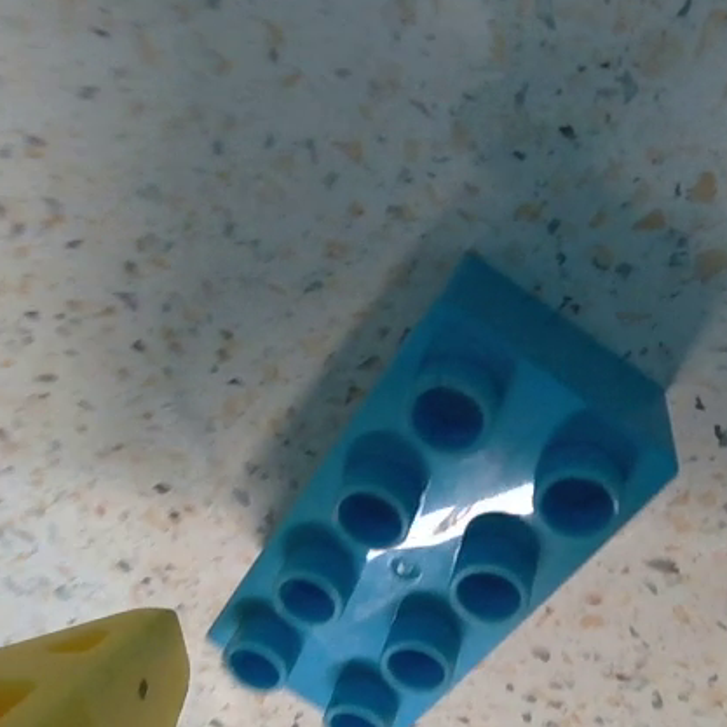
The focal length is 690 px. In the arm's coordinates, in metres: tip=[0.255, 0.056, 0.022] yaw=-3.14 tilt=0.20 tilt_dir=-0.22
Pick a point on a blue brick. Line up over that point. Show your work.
Blue brick: pixel (506, 443)
Going straight down, the gripper lands at: (462, 642)
Error right in the image ≈ 0.006 m
Error up in the image ≈ 0.035 m
Image right, in the arm's axes = (cos(yaw), sin(yaw)) = (cos(-3.14), sin(-3.14)) = (-1.000, -0.002)
Image up, in the arm's axes = (-sin(yaw), cos(yaw)) = (0.002, -1.000)
Move = error right × image right + error up × image up = 0.006 × (-1.000, -0.002) + 0.035 × (0.002, -1.000) = (-0.006, -0.035) m
Goal = tip + move = (0.255, 0.056) + (-0.006, -0.035) = (0.249, 0.021) m
Distance to move = √((-0.006)² + (-0.035)²) = 0.036 m
Already lined up (within 0.02 m)? 0.036 ≥ 0.02, so no
